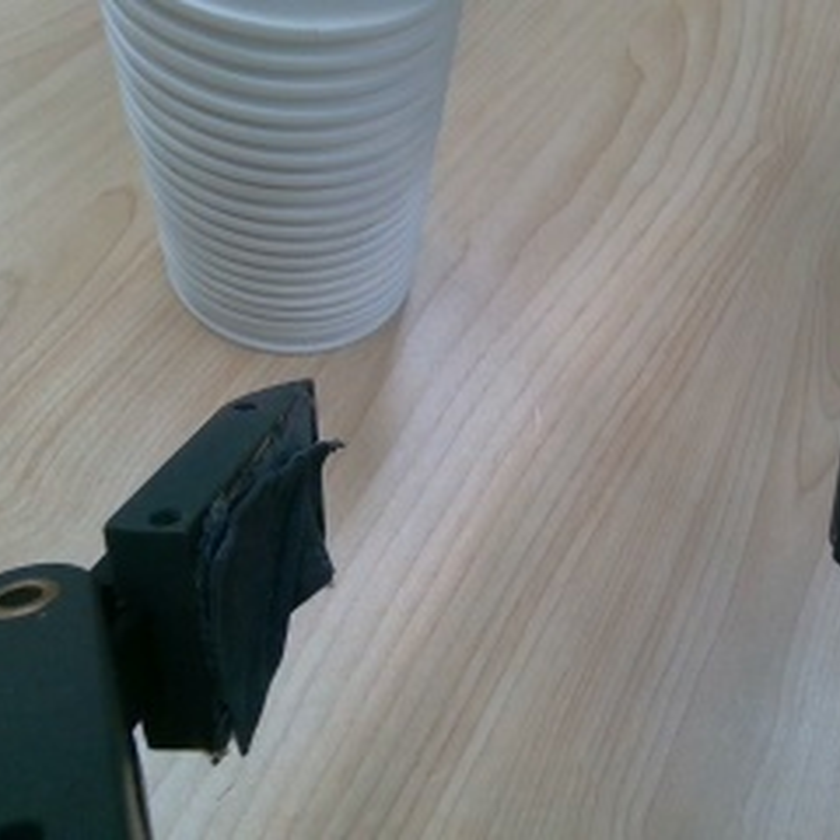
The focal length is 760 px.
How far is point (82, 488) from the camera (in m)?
0.183
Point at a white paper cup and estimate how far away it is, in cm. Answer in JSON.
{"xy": [285, 92], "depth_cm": 14.1}
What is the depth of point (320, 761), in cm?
16.6
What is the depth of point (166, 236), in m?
0.192
